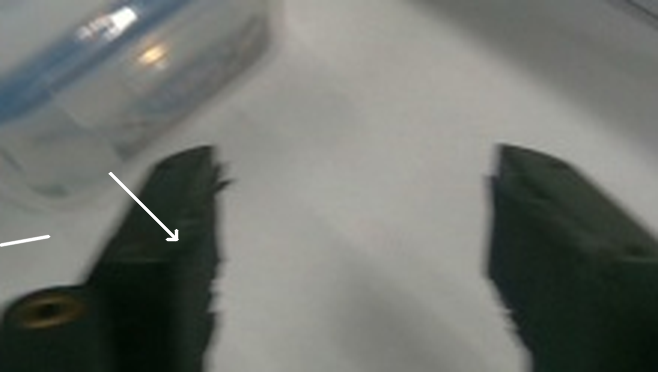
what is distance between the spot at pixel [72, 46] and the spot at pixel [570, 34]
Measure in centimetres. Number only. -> 13.0
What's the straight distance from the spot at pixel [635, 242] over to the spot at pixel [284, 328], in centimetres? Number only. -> 8.2
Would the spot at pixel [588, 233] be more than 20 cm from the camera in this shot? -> no
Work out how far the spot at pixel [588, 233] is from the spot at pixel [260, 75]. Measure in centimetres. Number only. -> 11.1
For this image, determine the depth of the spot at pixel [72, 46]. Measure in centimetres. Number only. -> 11.3
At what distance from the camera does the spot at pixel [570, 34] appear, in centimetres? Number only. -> 17.8
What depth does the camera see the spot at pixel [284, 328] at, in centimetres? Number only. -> 14.0
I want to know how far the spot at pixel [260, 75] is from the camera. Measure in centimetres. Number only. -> 17.0
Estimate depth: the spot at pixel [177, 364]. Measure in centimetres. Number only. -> 7.1
